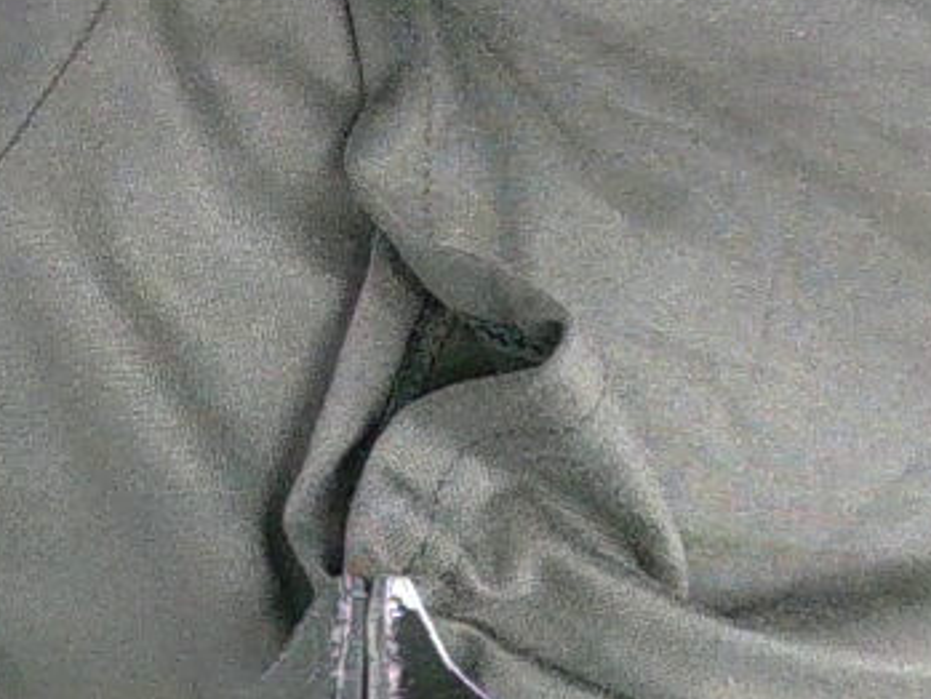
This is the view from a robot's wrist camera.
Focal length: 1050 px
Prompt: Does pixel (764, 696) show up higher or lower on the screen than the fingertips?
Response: Lower

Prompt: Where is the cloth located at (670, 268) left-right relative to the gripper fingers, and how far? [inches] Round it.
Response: Right by 2in

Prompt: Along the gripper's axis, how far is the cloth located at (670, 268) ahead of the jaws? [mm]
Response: 59mm

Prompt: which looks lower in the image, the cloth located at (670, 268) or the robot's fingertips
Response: The robot's fingertips

